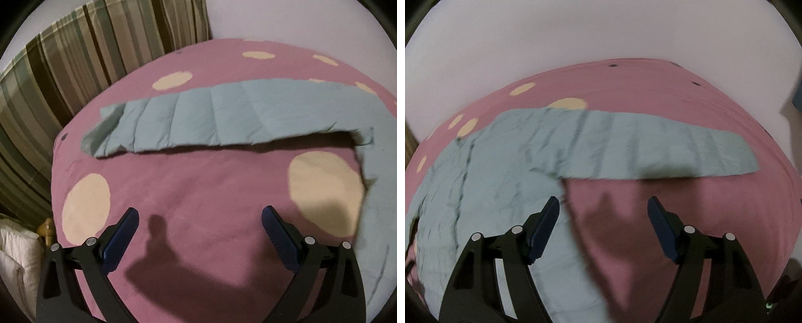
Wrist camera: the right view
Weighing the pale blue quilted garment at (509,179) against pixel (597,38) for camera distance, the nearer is the pale blue quilted garment at (509,179).
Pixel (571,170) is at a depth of 22.7 centimeters.
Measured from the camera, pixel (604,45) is 56.9 centimeters away.
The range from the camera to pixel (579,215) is 18.6 centimeters.
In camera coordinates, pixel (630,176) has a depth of 21.4 centimeters.
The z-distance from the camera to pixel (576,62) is 60.9 centimeters.
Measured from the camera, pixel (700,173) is 20.7 centimeters away.
